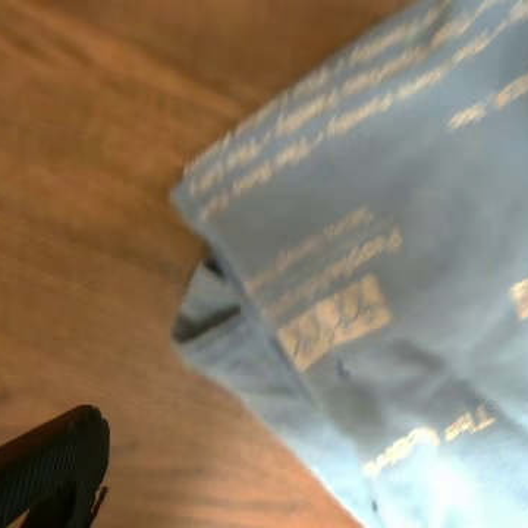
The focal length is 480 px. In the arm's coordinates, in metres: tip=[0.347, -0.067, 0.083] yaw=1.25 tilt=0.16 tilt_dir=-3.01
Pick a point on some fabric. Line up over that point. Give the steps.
Fabric: pixel (496, 214)
Spot straight below the gripper: (351, 280)
Error right in the image ≈ 0.051 m
Error up in the image ≈ 0.027 m
Image right, in the arm's axes = (cos(yaw), sin(yaw)) = (cos(1.25), sin(1.25)) = (0.315, 0.949)
Image up, in the arm's axes = (-sin(yaw), cos(yaw)) = (-0.949, 0.315)
Move = error right × image right + error up × image up = 0.051 × (0.315, 0.949) + 0.027 × (-0.949, 0.315) = (-0.010, 0.057) m
New position = tip + move = (0.347, -0.067) + (-0.010, 0.057) = (0.337, -0.010) m
Length of the move = √((-0.010)² + 0.057²) = 0.058 m
Lined up before moving (within 0.02 m)? 0.058 ≥ 0.02, so no
